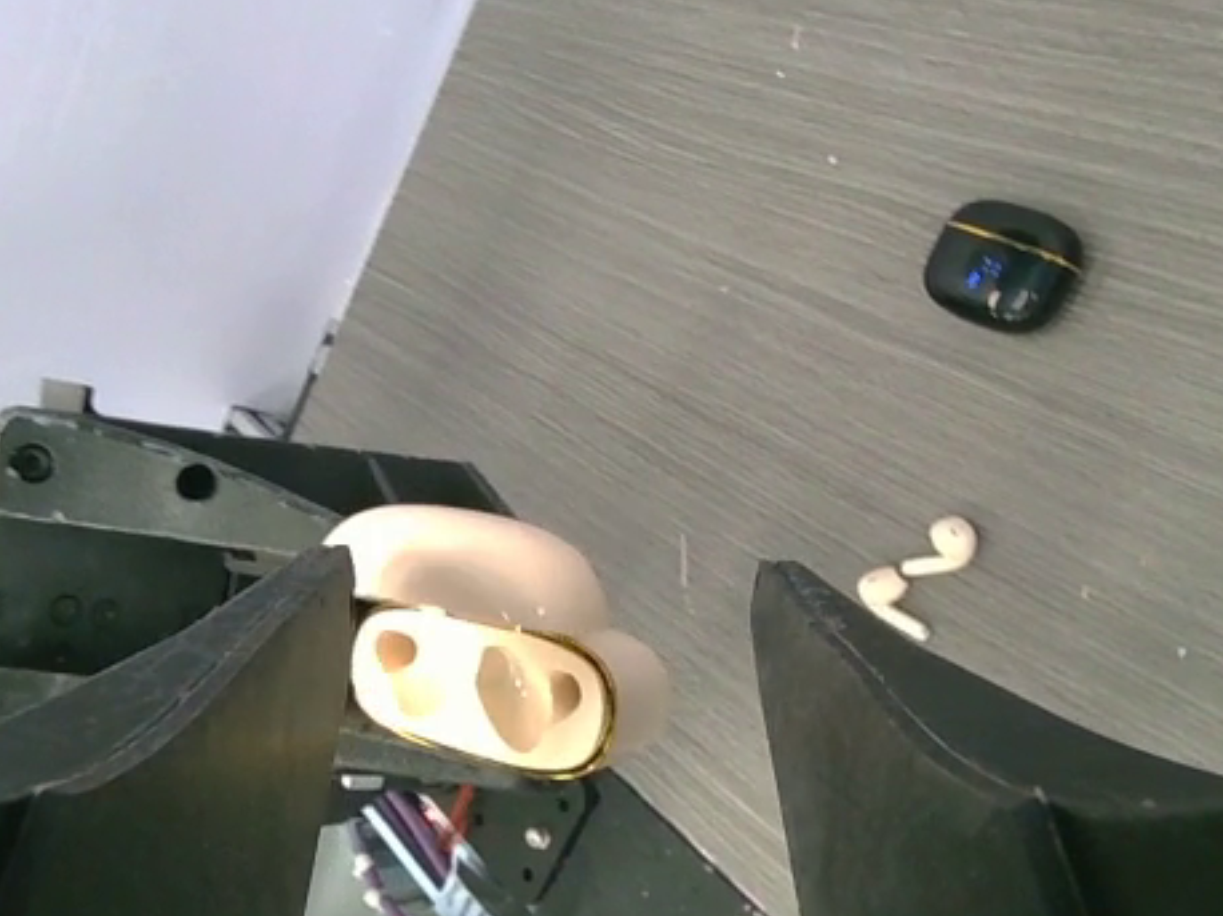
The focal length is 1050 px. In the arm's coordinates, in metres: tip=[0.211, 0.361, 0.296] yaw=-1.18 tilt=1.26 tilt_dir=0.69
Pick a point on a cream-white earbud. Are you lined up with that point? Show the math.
Cream-white earbud: at (951, 532)
Going straight down, the gripper lands at: (1116, 681)
Error right in the picture ≈ -0.046 m
Error up in the picture ≈ 0.055 m
Picture right, in the arm's axes = (cos(yaw), sin(yaw)) = (cos(-1.18), sin(-1.18)) = (0.381, -0.925)
Picture up, in the arm's axes = (-sin(yaw), cos(yaw)) = (0.925, 0.381)
Move = error right * picture right + error up * picture up = -0.046 * (0.381, -0.925) + 0.055 * (0.925, 0.381) = (0.033, 0.064) m
New position = tip + move = (0.211, 0.361) + (0.033, 0.064) = (0.244, 0.425) m
Distance to move = sqrt(0.033^2 + 0.064^2) = 0.072 m
Lined up (within 0.02 m)? 0.072 >= 0.02, so no
